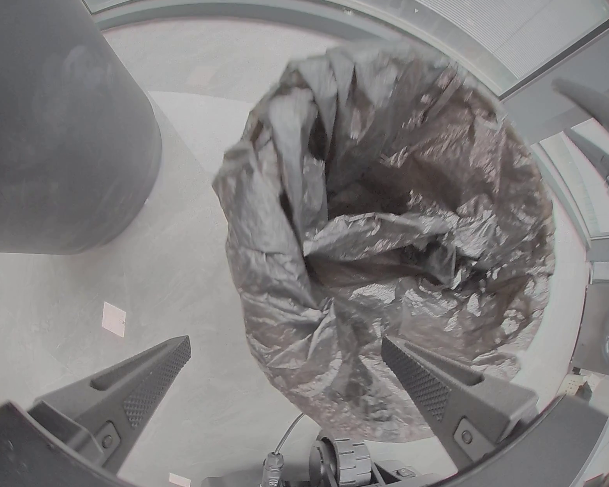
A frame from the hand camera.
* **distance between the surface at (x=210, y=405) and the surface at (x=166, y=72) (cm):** 63.8
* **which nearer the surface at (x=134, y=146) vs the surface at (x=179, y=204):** surface at (x=134, y=146)
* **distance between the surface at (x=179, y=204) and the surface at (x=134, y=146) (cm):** 10.9
